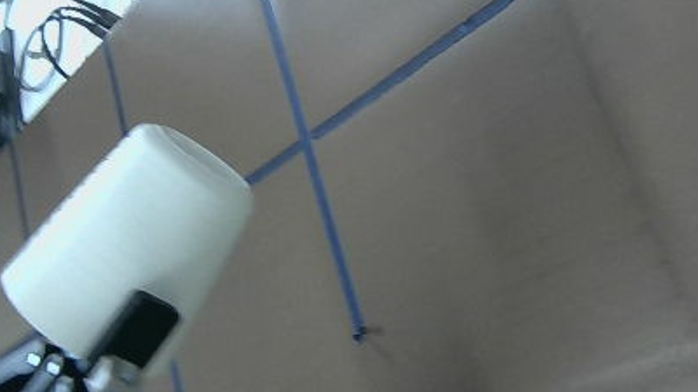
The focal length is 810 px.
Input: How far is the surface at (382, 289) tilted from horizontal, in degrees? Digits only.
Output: 0
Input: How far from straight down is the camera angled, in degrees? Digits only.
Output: 45
